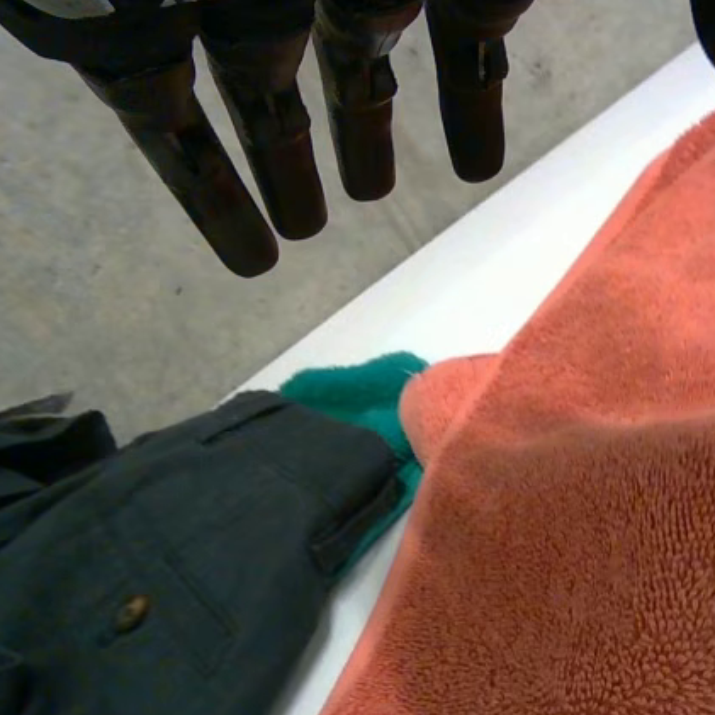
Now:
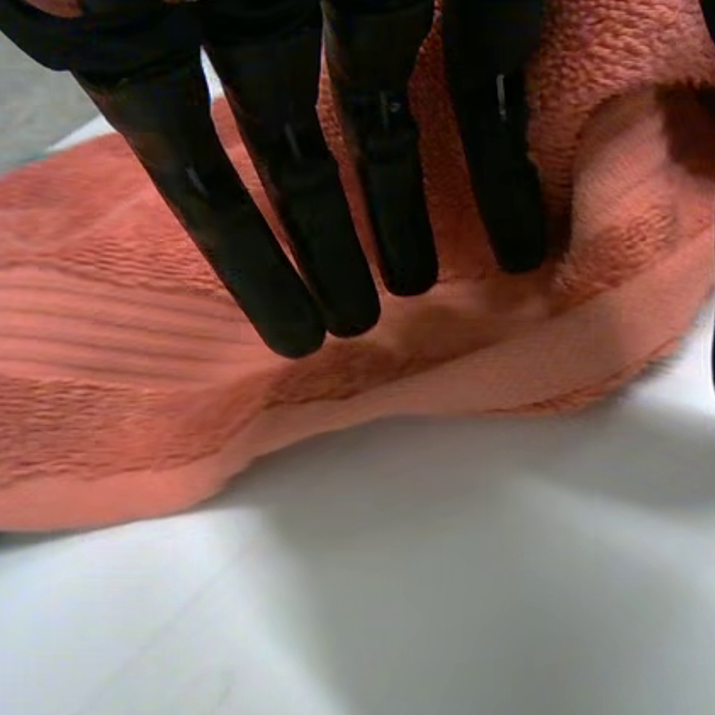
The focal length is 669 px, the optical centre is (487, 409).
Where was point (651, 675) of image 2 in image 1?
out of view
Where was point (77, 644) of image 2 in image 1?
out of view
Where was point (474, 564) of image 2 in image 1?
out of view
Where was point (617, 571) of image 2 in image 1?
out of view
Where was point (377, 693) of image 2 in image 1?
out of view
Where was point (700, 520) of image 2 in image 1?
out of view
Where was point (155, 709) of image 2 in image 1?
out of view
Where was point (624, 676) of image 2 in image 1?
out of view
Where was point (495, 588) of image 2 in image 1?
out of view
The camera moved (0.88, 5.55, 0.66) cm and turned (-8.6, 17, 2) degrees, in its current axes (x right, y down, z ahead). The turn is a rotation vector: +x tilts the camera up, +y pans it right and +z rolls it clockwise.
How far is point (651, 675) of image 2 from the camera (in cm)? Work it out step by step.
Match in image 1: out of view, so can't triangulate
Estimated depth ≈ 12.5 cm
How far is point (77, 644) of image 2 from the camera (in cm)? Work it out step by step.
Match in image 1: out of view, so can't triangulate
Estimated depth ≈ 15.1 cm
